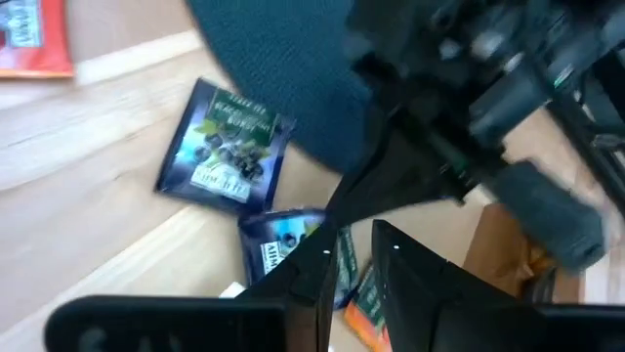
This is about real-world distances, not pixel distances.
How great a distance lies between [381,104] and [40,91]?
0.171m

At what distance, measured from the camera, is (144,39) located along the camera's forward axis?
0.186m

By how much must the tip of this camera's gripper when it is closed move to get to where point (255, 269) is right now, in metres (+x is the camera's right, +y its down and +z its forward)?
(-0.042, 0.029, 0.058)

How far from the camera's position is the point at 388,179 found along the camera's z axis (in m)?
0.171

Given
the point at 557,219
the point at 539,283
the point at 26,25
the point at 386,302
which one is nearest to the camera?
the point at 386,302

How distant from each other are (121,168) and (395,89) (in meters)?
0.149

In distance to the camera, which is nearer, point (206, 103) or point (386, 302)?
point (386, 302)

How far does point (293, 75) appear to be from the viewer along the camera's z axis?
238mm

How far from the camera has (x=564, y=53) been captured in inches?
5.13

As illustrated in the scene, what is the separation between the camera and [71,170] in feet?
0.481

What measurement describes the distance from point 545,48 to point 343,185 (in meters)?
0.115

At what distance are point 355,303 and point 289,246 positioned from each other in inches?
2.43

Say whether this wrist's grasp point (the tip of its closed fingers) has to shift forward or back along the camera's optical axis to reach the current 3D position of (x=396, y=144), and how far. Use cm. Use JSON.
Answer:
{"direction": "forward", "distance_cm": 5.4}

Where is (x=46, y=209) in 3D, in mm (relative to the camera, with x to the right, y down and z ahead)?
(-118, 13, 137)

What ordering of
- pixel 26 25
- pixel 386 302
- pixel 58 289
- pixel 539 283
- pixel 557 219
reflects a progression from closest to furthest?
pixel 386 302 → pixel 557 219 → pixel 58 289 → pixel 26 25 → pixel 539 283

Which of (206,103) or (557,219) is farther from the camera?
(206,103)

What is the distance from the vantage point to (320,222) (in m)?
0.188

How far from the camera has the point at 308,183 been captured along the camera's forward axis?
0.701 ft

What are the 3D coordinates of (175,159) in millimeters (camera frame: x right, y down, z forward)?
(-76, -10, 171)

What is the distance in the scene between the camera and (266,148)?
7.95 inches

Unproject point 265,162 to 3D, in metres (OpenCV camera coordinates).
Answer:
(-0.032, -0.010, 0.198)

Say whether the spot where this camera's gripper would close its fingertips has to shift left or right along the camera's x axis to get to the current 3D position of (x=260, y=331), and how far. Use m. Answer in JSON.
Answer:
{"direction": "left", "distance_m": 0.016}

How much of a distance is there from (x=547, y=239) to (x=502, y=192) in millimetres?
21

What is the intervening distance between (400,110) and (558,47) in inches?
2.72

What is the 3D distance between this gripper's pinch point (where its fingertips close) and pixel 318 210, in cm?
8.2

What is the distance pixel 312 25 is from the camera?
0.265m

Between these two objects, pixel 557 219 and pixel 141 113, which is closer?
pixel 557 219
